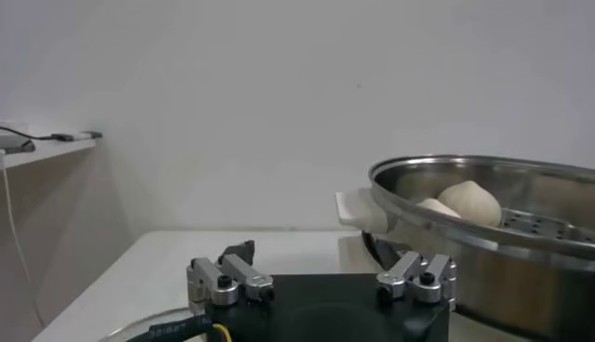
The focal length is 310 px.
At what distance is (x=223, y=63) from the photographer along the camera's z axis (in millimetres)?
616

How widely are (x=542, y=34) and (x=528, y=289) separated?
64.1 centimetres

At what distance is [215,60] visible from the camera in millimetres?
615

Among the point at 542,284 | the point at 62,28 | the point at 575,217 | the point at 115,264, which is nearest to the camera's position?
the point at 542,284

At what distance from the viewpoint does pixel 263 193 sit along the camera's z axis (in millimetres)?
683

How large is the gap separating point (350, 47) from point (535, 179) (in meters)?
0.396

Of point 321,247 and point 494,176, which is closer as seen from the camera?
point 494,176

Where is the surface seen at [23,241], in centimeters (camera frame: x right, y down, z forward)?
(-64.4, 15.6, 70.4)

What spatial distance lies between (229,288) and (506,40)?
721 mm

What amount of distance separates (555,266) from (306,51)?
54.1 cm

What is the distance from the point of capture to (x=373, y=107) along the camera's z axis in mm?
640

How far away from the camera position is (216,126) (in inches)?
25.48

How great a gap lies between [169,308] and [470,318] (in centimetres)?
40.1

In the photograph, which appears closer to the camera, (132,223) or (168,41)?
(168,41)

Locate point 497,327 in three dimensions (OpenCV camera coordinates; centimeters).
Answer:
(13.7, 10.6, 20.9)

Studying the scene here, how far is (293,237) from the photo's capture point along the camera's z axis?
2.187 feet

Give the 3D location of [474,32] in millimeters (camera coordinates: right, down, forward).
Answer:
(349, -284, 606)

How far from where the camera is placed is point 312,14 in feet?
1.952

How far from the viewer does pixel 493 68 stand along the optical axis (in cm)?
62.3

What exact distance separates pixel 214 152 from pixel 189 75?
0.165 m

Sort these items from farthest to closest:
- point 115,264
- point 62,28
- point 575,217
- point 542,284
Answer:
point 62,28 > point 115,264 > point 575,217 > point 542,284

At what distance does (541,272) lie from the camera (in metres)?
0.191

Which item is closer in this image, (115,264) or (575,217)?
(575,217)
